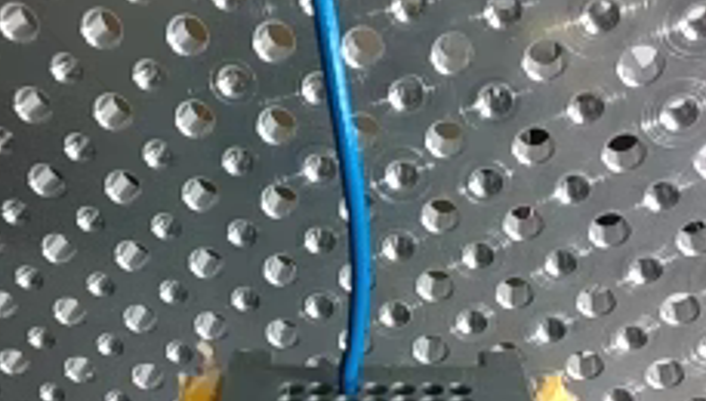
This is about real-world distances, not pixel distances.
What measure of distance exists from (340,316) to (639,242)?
3.06 inches

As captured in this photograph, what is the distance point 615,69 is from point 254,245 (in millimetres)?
97

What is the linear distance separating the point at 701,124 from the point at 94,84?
140 millimetres

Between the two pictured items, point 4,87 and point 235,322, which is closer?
point 4,87

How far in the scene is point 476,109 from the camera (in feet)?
0.695

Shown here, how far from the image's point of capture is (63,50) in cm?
22.1

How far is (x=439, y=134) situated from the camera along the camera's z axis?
0.217 metres

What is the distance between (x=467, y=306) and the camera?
9.29 inches

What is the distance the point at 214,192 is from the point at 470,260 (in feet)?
0.219

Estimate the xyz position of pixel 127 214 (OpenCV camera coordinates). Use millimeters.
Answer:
(-58, 4, 239)

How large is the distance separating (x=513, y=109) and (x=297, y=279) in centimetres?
7.2

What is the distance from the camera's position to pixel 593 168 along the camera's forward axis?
0.214m

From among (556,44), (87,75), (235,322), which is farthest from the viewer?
(235,322)

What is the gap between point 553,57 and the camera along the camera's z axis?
0.205m

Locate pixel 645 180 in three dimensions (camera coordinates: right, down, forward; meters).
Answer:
(0.067, -0.004, 0.213)

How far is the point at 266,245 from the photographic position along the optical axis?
23.7cm

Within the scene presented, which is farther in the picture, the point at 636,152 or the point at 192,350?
the point at 192,350

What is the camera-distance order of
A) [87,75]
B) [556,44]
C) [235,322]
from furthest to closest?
1. [235,322]
2. [87,75]
3. [556,44]

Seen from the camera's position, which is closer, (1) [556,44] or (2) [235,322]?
(1) [556,44]

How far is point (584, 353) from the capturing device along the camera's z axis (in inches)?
9.35

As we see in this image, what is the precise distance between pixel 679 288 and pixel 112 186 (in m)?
0.143

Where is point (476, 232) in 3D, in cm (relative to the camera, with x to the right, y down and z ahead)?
(3.0, 0.8, 22.6)

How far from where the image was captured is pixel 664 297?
0.226m
